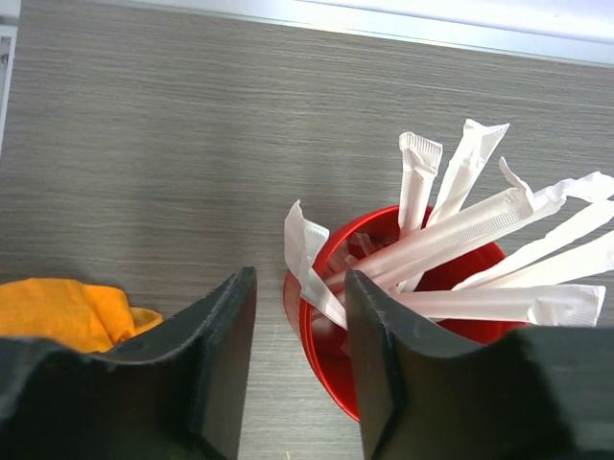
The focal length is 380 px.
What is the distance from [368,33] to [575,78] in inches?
8.24

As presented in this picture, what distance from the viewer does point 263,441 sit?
0.30 metres

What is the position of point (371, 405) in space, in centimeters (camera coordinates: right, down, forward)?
(1.6, 4.3, 9.2)

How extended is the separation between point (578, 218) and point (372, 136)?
0.738 feet

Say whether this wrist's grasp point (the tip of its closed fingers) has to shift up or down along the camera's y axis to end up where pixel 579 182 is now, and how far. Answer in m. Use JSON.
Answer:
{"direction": "up", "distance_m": 0.035}

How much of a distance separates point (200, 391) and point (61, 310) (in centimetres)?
22.0

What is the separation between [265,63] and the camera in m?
0.33

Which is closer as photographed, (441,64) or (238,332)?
(238,332)

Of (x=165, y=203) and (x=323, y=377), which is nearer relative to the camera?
(x=323, y=377)

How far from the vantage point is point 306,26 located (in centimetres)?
34.5

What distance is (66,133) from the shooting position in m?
0.30

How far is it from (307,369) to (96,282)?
18.2 centimetres

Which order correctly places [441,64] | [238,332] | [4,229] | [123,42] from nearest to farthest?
1. [238,332]
2. [4,229]
3. [123,42]
4. [441,64]

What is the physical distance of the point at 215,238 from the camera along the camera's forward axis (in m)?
0.31

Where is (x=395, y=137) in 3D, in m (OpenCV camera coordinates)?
(0.079, -0.085, 0.338)

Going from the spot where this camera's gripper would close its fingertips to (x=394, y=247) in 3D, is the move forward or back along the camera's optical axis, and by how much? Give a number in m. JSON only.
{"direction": "forward", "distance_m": 0.039}

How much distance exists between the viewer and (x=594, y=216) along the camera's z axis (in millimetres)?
126

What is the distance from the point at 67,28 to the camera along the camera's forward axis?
0.31m

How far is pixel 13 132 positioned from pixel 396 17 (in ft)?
1.15

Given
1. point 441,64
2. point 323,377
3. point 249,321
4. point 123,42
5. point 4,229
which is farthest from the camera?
point 441,64

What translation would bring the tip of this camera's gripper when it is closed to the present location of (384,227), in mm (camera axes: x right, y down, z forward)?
(44, -21, 54)

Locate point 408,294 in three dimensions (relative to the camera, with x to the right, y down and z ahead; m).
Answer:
(0.050, 0.031, 0.186)

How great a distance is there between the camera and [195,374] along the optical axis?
0.220 ft

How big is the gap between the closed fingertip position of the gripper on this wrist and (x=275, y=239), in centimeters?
16.8

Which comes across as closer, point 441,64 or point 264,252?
point 264,252

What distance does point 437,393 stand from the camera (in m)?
0.05

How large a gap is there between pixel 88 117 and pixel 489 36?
377mm
